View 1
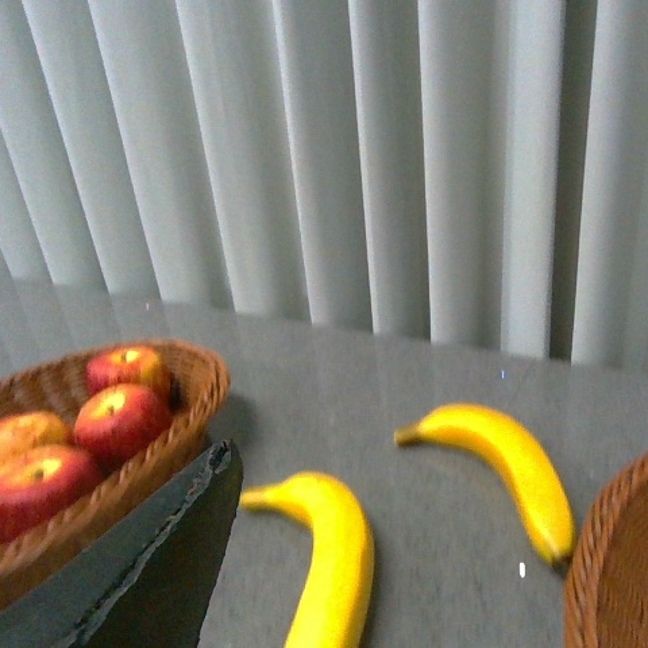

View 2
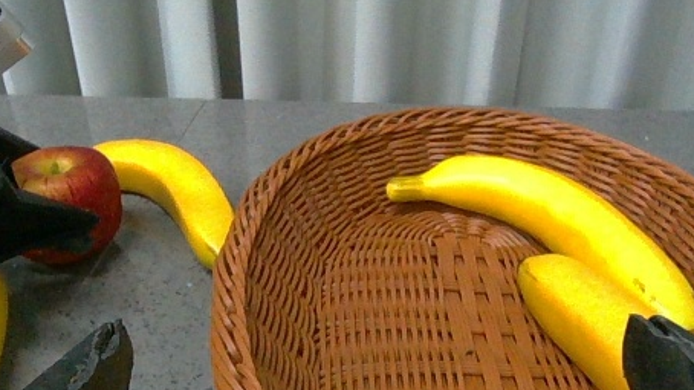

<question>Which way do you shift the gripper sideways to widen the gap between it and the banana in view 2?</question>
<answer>right</answer>
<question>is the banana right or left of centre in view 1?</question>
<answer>right</answer>
